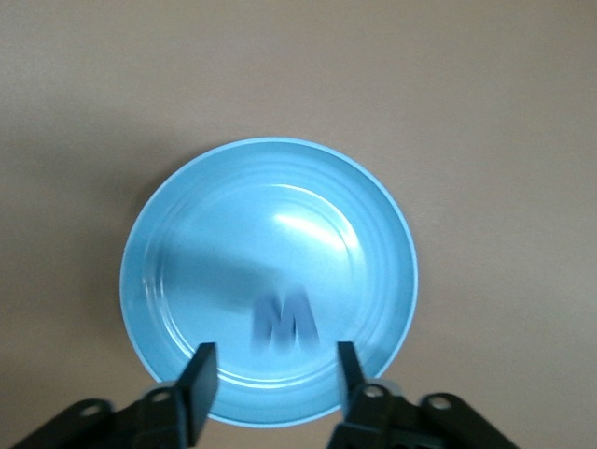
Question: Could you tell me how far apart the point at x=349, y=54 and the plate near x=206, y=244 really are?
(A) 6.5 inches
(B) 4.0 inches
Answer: (A)

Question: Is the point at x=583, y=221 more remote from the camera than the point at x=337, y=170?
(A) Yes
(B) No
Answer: (A)

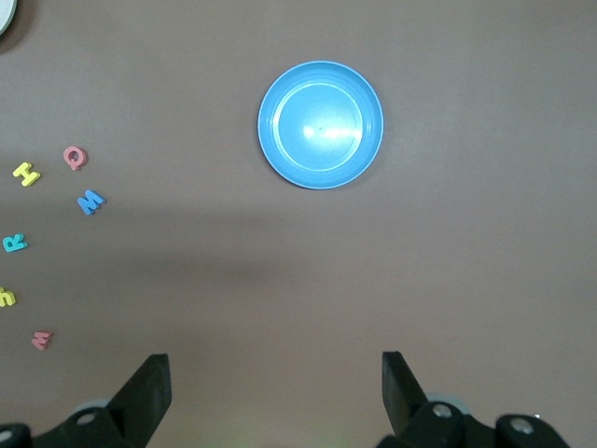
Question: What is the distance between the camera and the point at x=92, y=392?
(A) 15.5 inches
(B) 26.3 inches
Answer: (B)

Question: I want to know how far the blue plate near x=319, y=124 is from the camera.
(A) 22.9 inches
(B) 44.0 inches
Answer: (A)

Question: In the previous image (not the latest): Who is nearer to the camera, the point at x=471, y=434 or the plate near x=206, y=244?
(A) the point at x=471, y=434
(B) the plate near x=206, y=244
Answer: (A)

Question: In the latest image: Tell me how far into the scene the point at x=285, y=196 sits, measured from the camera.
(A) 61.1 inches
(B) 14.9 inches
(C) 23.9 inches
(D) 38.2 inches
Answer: (C)

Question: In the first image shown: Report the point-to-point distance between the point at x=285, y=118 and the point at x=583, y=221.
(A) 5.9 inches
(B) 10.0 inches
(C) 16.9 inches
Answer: (B)

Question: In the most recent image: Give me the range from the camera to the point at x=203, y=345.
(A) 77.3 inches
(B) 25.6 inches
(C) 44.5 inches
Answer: (B)

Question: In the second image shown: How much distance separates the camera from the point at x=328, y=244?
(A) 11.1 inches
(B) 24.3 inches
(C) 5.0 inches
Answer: (B)

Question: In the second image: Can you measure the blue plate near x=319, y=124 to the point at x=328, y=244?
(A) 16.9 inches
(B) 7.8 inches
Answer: (B)

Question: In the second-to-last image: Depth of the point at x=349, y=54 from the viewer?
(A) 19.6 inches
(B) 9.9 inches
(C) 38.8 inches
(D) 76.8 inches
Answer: (B)

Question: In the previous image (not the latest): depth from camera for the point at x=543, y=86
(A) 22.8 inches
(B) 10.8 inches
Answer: (B)

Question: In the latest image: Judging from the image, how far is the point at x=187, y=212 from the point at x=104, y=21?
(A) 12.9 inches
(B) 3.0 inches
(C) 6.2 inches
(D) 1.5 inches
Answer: (A)

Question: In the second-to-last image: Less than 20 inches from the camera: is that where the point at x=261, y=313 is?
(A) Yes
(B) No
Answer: (A)

